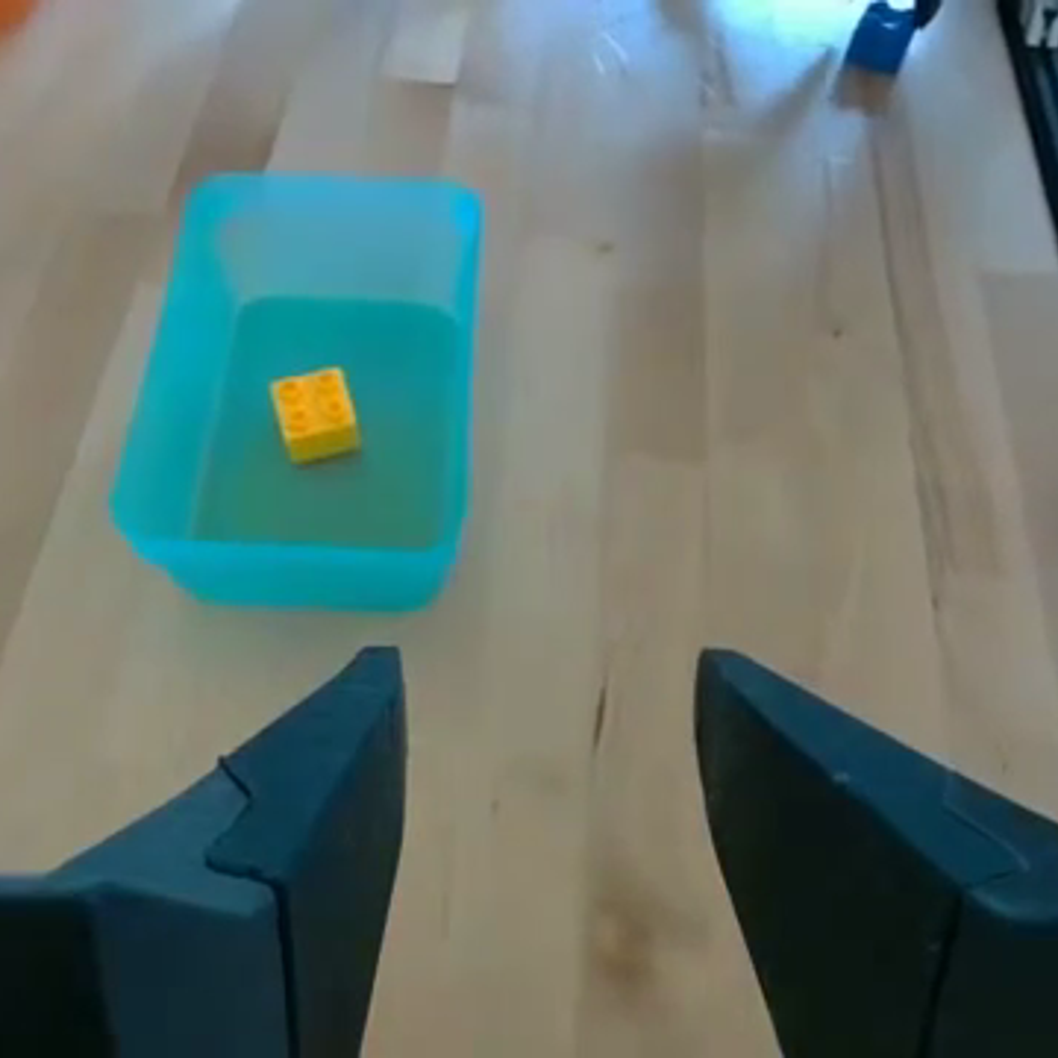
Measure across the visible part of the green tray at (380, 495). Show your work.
Real size: about 19.0 cm
Edges: (285, 607), (305, 178)
Size in pixels = sqrt((305 - 285)^2 + (607 - 178)^2) = 429 px
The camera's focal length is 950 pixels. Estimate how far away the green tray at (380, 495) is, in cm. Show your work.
Depth = focal length * real size / size in pixels = 950 * 19.0 / 429 = 42.1 cm
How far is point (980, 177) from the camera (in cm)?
53.7
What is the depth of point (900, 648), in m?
0.393
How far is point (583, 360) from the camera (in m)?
0.466
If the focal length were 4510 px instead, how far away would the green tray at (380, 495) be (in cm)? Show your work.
Depth = focal length * real size / size in pixels = 4510 * 19.0 / 429 = 199.7 cm
